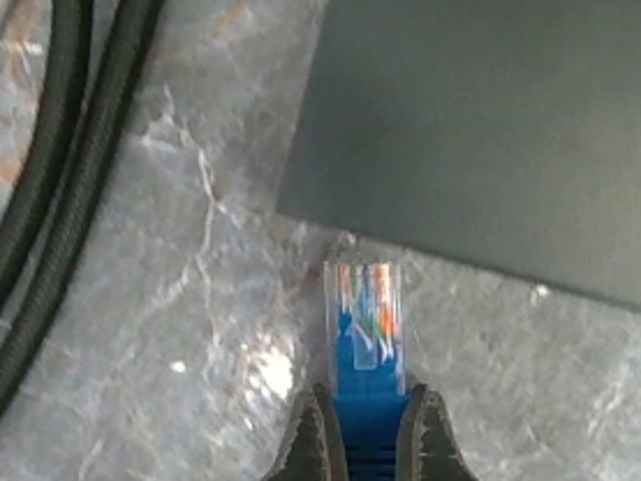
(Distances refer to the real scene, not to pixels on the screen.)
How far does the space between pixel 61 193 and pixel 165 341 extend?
0.030 metres

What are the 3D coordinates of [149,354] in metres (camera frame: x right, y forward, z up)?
(-0.029, 0.156, -0.020)

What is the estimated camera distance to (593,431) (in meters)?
0.149

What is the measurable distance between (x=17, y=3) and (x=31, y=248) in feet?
0.132

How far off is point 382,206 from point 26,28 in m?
0.065

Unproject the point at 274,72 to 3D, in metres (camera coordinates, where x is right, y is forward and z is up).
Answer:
(-0.007, 0.151, 0.027)

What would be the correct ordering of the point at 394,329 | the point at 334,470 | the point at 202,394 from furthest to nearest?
the point at 202,394
the point at 394,329
the point at 334,470

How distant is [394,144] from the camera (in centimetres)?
14.7

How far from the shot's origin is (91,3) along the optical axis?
149 millimetres

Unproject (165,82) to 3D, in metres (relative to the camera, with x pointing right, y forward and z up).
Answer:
(-0.025, 0.153, 0.026)

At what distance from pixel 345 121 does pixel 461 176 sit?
21 mm

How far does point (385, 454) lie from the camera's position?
0.113 m

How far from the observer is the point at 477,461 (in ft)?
0.488

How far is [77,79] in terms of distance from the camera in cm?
14.9

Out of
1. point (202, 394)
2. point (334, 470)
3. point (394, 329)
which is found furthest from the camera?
point (202, 394)

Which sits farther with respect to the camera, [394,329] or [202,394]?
[202,394]

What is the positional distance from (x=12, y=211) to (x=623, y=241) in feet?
0.323

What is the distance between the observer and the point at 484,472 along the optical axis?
0.490 feet

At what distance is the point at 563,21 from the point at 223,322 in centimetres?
7.4

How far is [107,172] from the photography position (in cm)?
15.3

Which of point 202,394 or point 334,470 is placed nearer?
point 334,470

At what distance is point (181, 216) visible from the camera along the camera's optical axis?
0.505ft
